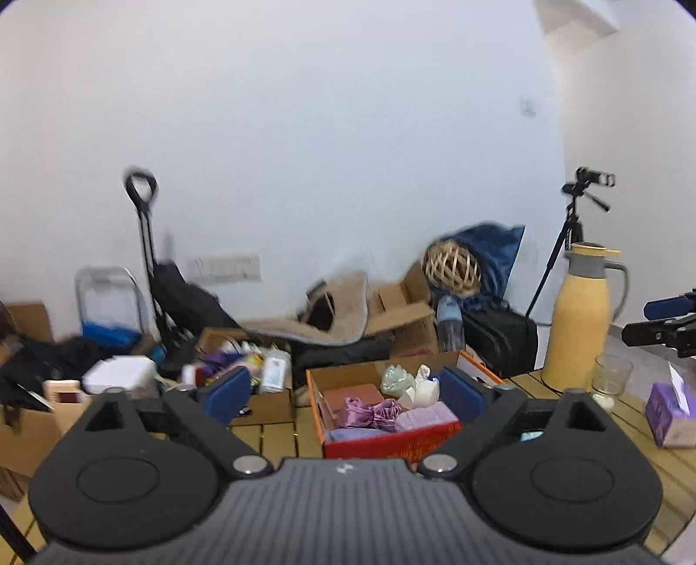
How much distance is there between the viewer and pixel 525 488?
0.05m

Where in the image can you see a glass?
(611, 378)

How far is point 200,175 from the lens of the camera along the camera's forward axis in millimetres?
980

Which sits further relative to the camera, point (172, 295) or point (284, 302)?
point (284, 302)

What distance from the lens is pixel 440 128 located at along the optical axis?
1099mm

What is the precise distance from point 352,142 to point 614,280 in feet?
6.33

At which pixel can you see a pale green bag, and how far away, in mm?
[395, 380], 591 mm

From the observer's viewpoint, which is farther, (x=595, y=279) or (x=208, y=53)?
(x=208, y=53)

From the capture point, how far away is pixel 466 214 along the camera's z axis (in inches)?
46.73

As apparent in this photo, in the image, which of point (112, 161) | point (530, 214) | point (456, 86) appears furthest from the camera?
point (530, 214)

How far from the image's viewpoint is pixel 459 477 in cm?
5.7

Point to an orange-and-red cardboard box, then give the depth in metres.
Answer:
(391, 441), 0.407 metres

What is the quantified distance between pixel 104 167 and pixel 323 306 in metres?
0.96

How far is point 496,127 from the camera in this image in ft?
3.73

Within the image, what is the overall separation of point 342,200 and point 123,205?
80.3cm

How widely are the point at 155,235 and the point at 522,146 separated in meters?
1.52

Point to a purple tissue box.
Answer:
[670, 413]

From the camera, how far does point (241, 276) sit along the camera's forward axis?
108.1 centimetres

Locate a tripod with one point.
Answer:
(574, 217)

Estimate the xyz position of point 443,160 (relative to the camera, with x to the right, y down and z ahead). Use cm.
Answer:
(36.7, -49.2, 112.7)

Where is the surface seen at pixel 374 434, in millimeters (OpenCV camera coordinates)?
(43, 225, 468)

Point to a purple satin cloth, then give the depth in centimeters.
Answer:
[373, 410], 51.9 centimeters

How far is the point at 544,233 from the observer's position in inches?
50.31
